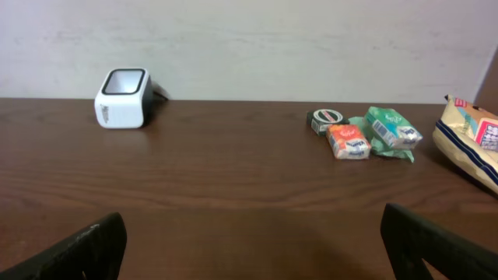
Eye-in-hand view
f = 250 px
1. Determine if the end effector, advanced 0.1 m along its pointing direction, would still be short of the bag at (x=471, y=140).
yes
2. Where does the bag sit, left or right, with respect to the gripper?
right
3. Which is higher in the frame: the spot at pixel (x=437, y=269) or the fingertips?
the fingertips
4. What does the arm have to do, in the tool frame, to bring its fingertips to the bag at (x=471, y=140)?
right 0.321 m; down 0.080 m; forward 0.257 m
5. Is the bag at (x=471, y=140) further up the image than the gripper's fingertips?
yes
